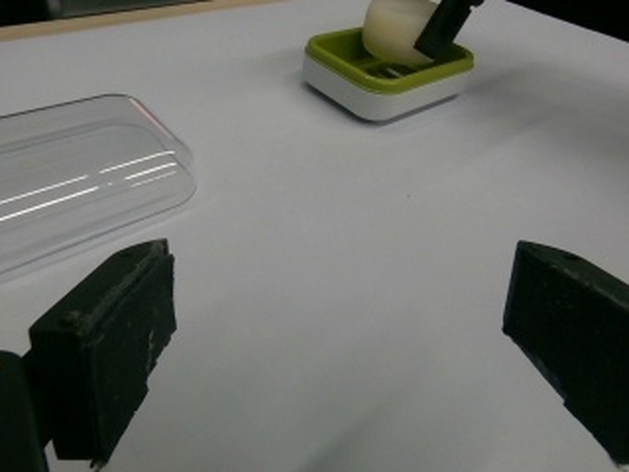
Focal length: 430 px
the dish located at column 378, row 89 to the point at column 445, row 305 straight line ... 16.7 cm
distance camera to the dish located at column 378, row 89 ... 30.6 cm
the point at column 4, row 36 depth from viewpoint ... 35.7 cm
the point at column 183, row 272 distance from viewpoint ... 21.3 cm
lens-to-point at column 171, row 97 distance ... 32.5 cm
farther object (the point at column 545, row 453 | the point at column 445, row 305) ... the point at column 445, row 305
